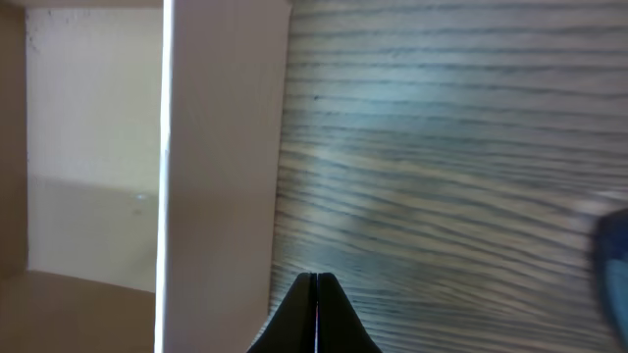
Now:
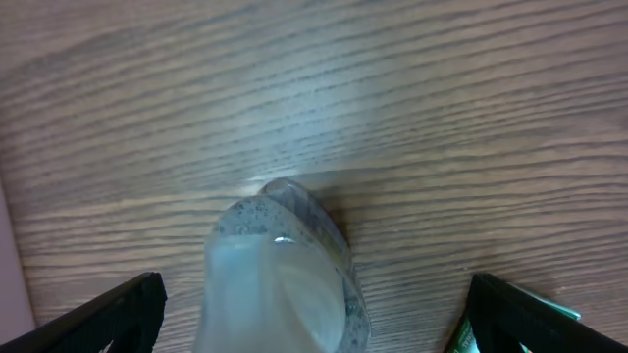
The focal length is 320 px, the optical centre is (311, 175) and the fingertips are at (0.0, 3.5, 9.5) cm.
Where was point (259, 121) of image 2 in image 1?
out of view
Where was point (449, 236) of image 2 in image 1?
out of view
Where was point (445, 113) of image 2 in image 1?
out of view
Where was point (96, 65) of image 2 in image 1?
out of view
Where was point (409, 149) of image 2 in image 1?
out of view
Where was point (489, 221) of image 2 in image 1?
out of view
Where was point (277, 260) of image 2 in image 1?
out of view
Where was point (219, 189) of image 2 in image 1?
[544, 191]
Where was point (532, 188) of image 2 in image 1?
out of view
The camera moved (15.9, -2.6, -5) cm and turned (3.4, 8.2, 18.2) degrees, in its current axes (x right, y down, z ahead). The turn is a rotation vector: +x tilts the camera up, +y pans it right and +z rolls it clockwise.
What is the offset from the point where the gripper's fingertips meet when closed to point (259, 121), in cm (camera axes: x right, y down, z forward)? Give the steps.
Same point in image 1: out of view, so can't triangulate
Depth: about 22.3 cm
Right of the camera = (x - centre x) * depth / focal length = (259 - 311) * 22.3 / 320 = -3.6 cm
Down from the camera = (y - centre y) * depth / focal length = (121 - 175) * 22.3 / 320 = -3.8 cm
Offset = (right, down, depth) - fingertips = (-3.6, -3.8, 22.3) - (0.0, 3.5, 9.5) = (-3.6, -7.3, 12.8) cm
Would the fingertips close on that exact spot? no
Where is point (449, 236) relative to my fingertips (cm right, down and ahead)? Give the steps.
Same point in image 1: out of view, so can't triangulate
Depth: about 22.3 cm
Right of the camera = (x - centre x) * depth / focal length = (449 - 311) * 22.3 / 320 = 9.6 cm
Down from the camera = (y - centre y) * depth / focal length = (236 - 175) * 22.3 / 320 = 4.3 cm
Offset = (right, down, depth) - fingertips = (9.6, 4.3, 22.3) - (0.0, 3.5, 9.5) = (9.6, 0.8, 12.8) cm
Would the fingertips close on that exact spot? no
